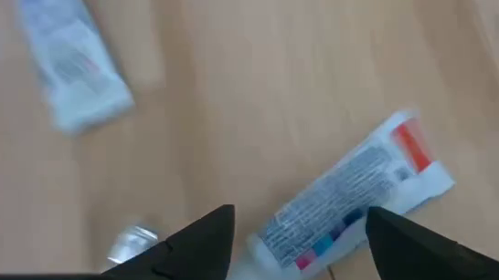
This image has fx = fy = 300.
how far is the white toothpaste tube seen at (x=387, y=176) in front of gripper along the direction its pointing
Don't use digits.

One centimetre.

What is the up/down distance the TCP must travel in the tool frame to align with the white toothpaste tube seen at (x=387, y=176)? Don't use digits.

One centimetre up.

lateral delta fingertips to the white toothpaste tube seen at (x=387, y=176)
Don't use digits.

Three centimetres right.

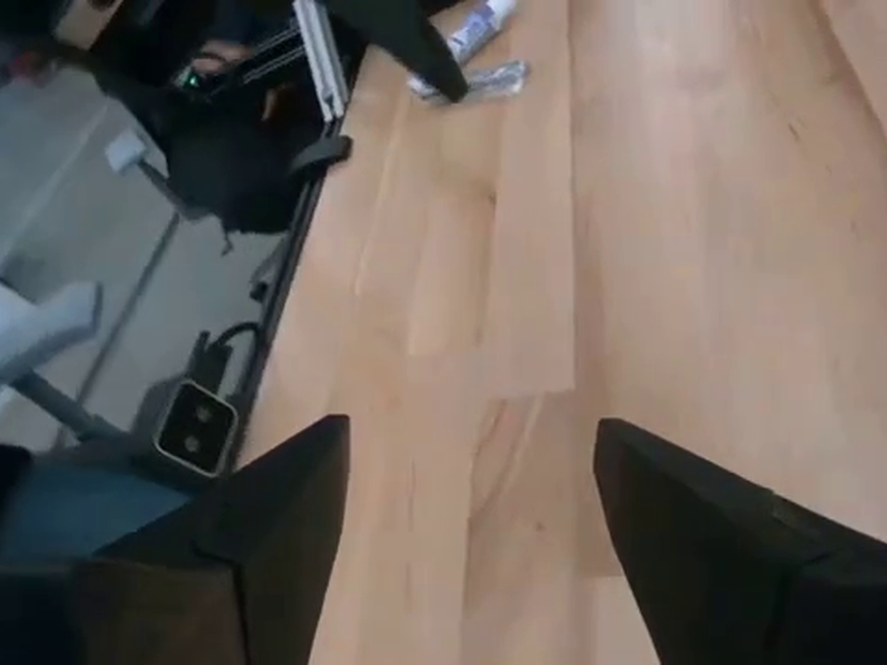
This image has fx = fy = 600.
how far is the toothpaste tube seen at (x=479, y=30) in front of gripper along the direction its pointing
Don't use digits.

Forty-two centimetres.

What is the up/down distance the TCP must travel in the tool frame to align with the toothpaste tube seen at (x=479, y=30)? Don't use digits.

Eleven centimetres up.

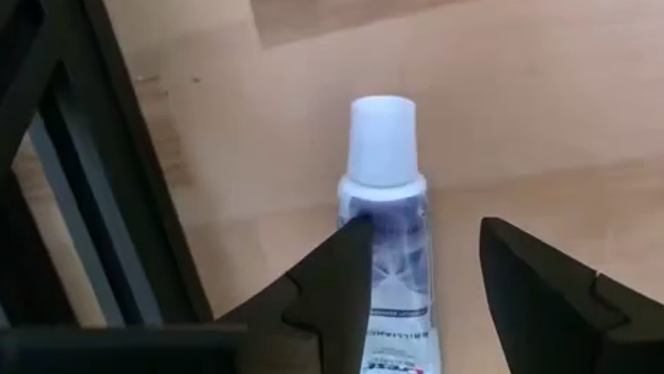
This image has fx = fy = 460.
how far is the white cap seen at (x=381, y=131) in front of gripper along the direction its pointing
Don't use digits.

Two centimetres.

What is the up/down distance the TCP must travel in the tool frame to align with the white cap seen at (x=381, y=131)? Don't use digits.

Two centimetres up.

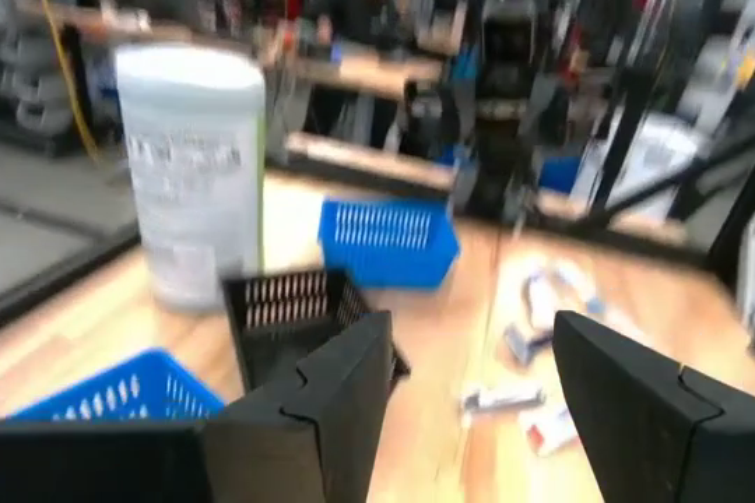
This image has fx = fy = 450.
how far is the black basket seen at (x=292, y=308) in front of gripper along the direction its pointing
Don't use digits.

Twenty-eight centimetres.

